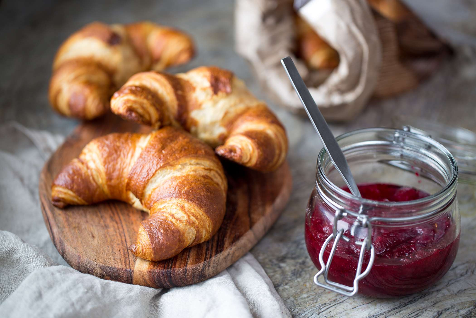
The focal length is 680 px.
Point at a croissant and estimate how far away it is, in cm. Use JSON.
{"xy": [206, 113], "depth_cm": 54.4}
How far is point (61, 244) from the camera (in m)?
0.482
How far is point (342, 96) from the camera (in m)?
0.627
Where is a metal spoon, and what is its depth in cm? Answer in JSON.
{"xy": [320, 125], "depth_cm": 43.7}
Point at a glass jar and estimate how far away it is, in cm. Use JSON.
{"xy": [383, 225], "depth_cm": 41.9}
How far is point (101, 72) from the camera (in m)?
0.634
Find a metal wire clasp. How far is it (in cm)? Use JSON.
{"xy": [360, 258], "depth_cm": 40.3}
